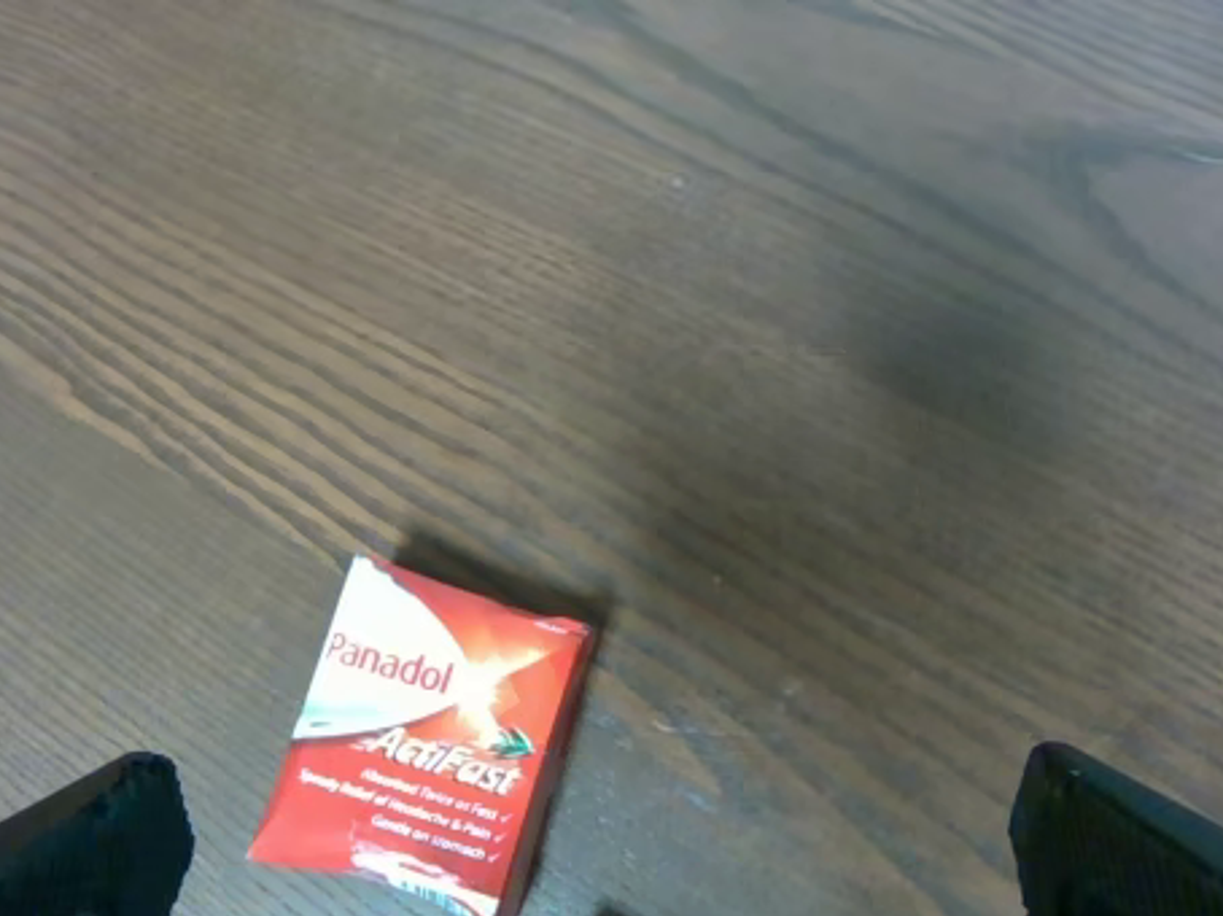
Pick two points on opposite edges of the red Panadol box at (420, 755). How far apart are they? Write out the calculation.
Real size ~ 7.7 cm
Endpoints: (383, 880), (470, 594)
Size in pixels = sqrt((470 - 383)**2 + (880 - 594)**2) = 299 px
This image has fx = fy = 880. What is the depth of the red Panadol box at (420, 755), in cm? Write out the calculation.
Depth = focal length * real size / size in pixels = 880 * 7.7 / 299 = 22.7 cm
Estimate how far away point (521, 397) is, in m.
0.300
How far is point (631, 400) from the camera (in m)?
0.296
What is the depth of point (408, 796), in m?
0.226
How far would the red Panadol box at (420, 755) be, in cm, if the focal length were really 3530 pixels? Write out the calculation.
Depth = focal length * real size / size in pixels = 3530 * 7.7 / 299 = 90.9 cm
